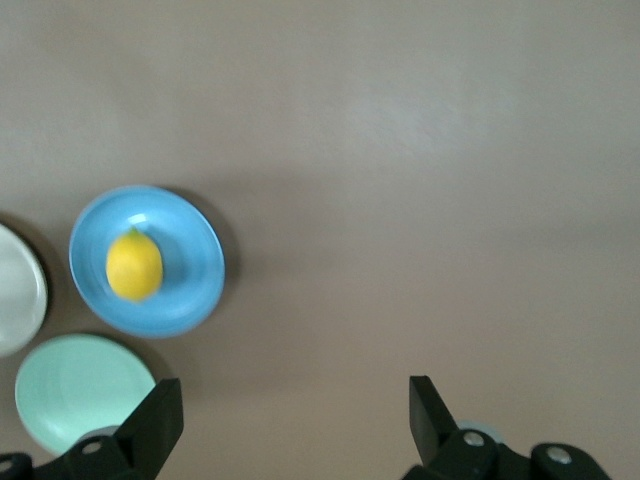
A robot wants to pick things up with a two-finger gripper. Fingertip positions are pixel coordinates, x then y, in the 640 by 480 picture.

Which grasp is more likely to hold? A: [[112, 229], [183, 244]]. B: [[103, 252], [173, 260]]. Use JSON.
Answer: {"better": "B", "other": "slips"}

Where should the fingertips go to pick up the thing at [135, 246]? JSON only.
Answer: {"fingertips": [[112, 238], [162, 292]]}

